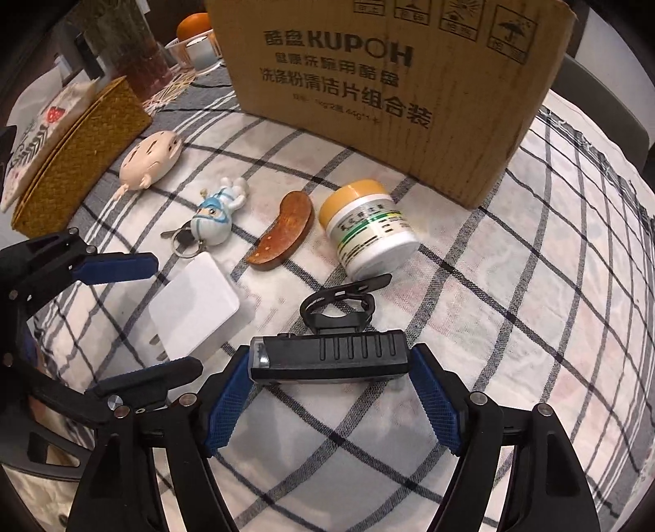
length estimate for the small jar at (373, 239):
4.8 centimeters.
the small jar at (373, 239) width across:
3.4 centimeters.
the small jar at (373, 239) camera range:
10.6 centimeters.
